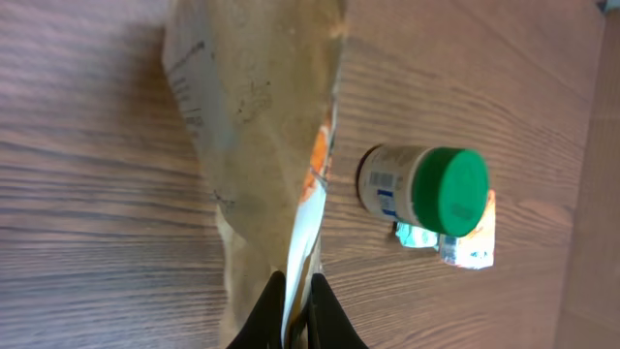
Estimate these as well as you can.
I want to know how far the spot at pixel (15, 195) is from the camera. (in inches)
It's roughly 6.1 in from the lens.
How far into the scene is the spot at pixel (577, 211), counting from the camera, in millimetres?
Estimated at 615 mm.
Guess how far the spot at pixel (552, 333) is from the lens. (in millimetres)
About 601 mm from the camera.
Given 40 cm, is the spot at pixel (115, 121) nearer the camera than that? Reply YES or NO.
YES
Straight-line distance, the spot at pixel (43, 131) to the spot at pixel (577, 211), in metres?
Roughly 0.816 m.
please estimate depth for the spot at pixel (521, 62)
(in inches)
The spot at pixel (521, 62) sits about 17.1 in away.
